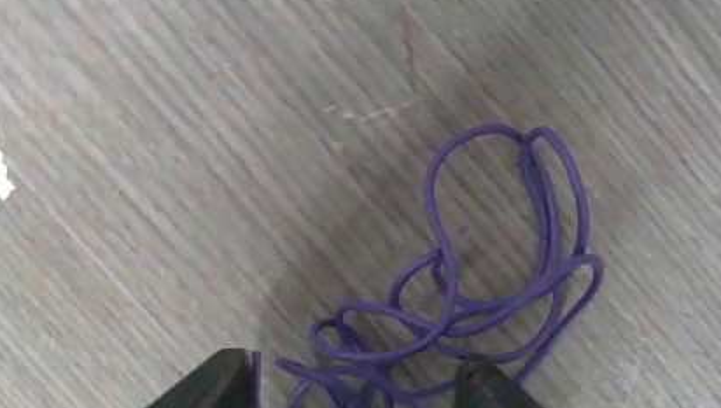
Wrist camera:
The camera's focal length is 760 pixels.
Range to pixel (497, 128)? About 6.1in.
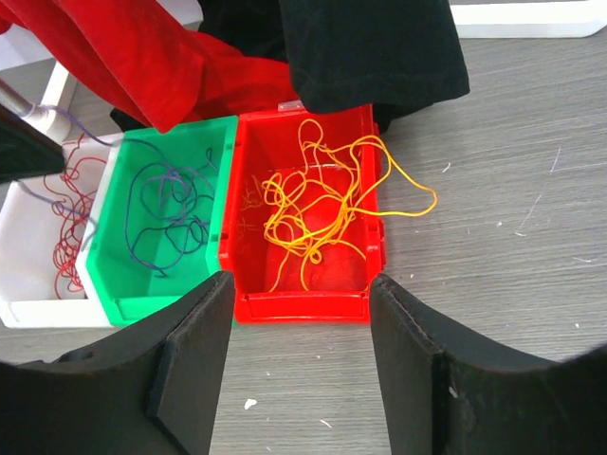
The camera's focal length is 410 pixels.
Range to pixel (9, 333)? About 16.9in.
